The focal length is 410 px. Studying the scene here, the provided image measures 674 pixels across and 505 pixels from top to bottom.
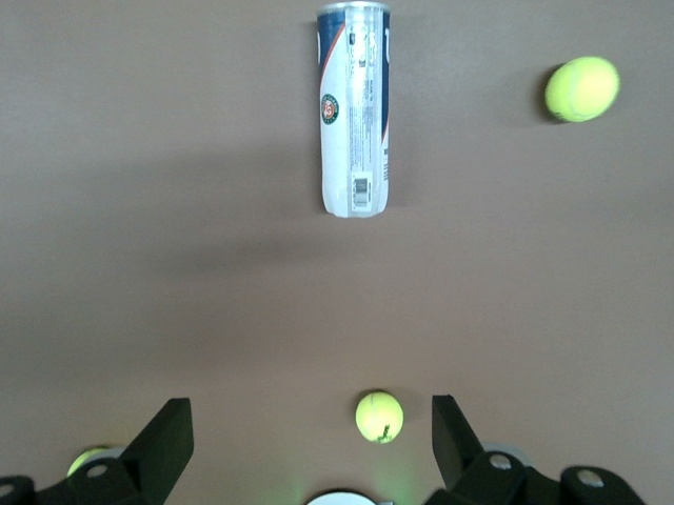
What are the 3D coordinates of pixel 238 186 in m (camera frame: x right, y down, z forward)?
(-0.125, -0.083, 0.504)

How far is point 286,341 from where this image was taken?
1.911 ft

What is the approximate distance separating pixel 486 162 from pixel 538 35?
0.479 feet

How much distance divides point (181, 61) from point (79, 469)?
45.6 cm

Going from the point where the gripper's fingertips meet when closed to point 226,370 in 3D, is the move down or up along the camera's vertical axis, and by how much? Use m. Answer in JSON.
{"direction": "down", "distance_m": 0.112}

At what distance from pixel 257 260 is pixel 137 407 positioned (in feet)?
1.034

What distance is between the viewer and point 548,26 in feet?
1.457

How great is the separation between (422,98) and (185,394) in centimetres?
53.1

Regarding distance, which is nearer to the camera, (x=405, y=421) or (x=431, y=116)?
(x=431, y=116)

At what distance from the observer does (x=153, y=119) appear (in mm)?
473

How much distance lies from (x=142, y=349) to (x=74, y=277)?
0.136 metres

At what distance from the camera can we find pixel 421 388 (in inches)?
24.26

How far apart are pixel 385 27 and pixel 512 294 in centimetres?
37.7

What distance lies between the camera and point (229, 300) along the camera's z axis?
558 mm

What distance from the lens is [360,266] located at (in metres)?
0.544

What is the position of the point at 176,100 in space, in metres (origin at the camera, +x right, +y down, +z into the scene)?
(-0.188, -0.177, 0.467)

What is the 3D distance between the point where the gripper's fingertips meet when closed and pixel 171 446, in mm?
55

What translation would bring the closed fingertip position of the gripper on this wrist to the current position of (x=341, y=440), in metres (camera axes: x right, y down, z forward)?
(0.014, 0.238, 0.485)

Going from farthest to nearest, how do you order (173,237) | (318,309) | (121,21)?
(318,309) > (173,237) > (121,21)

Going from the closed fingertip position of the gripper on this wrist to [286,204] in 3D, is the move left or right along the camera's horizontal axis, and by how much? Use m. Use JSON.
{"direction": "left", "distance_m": 0.055}

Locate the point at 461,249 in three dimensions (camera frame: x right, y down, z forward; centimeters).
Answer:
(16.1, -0.6, 53.8)

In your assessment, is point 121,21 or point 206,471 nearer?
point 121,21

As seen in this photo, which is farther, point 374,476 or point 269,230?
point 374,476

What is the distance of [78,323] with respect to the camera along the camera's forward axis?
56.8 cm

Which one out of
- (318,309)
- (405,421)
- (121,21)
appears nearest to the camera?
(121,21)

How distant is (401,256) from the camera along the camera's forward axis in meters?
0.540

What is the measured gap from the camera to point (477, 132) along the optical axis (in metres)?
0.485
